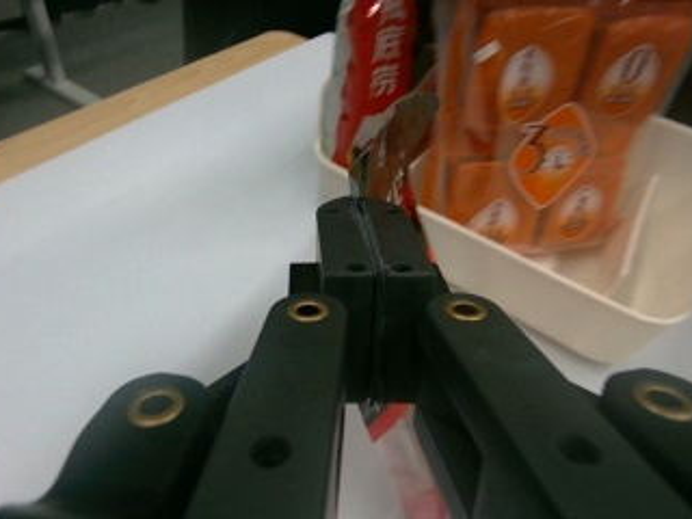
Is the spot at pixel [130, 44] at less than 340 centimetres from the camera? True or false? True
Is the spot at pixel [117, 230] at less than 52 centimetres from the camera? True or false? True
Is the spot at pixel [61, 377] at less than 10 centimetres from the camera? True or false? False
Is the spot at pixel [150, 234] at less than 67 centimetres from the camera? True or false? True
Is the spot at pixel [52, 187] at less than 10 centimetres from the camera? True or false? False
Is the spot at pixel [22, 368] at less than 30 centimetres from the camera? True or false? True
